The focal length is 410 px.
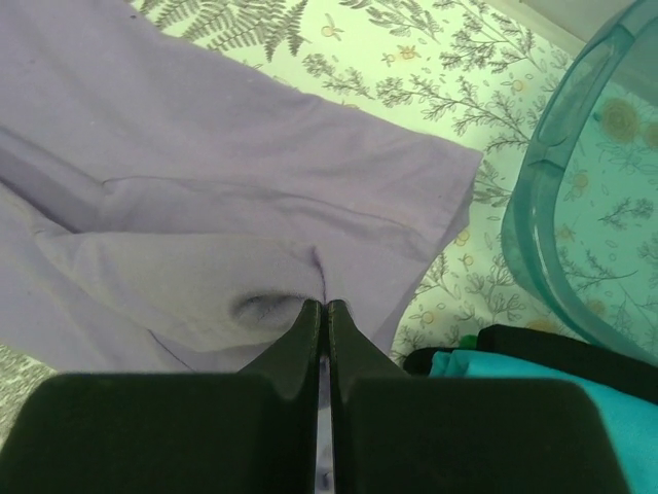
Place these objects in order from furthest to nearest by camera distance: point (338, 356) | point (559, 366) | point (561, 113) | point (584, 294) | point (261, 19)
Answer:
1. point (584, 294)
2. point (261, 19)
3. point (561, 113)
4. point (559, 366)
5. point (338, 356)

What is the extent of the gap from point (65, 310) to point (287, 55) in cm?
23.1

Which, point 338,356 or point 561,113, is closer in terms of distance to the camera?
point 338,356

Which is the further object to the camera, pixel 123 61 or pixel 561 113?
pixel 123 61

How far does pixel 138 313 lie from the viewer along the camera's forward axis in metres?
0.240

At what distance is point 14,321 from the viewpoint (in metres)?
0.253

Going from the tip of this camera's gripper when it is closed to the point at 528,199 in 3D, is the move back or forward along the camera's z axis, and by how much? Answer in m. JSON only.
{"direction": "forward", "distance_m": 0.086}

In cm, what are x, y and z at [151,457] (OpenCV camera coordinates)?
(-1.3, 1.5, 3.0)

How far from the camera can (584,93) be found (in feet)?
0.796

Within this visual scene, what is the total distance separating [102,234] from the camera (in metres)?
0.241

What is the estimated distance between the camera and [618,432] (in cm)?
21.0

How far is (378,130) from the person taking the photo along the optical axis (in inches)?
11.98

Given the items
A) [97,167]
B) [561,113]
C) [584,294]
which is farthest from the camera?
[584,294]

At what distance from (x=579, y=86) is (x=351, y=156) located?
152 mm

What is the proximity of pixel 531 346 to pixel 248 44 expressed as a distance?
276 millimetres

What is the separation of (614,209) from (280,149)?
281 millimetres

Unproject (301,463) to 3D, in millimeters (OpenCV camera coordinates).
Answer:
(-4, 34, 64)

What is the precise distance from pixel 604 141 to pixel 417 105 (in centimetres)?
16.6

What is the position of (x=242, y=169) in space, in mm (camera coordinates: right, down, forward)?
(-62, -58, 286)

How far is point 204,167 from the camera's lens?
11.10 inches

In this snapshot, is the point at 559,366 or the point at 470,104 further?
the point at 470,104

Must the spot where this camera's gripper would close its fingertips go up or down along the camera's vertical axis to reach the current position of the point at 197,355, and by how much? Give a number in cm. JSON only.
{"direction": "down", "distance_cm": 4.7}

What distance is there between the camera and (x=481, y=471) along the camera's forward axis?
2.9 centimetres

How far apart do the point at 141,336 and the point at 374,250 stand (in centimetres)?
16.8

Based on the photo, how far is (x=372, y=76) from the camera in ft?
1.004

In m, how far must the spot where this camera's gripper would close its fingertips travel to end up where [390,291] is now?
0.151

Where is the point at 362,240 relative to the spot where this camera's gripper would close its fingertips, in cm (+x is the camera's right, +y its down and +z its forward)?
(2.5, -2.7, 14.6)
